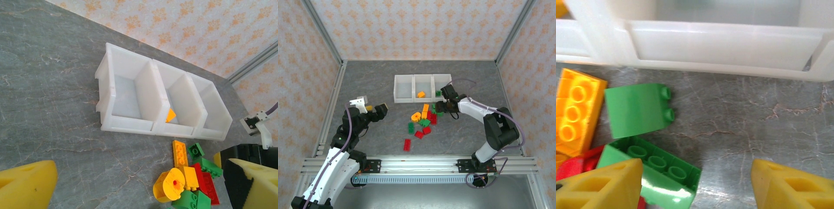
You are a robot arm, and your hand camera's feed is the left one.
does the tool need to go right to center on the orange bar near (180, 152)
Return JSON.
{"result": true}
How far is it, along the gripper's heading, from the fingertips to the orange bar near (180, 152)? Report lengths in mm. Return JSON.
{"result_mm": 234}
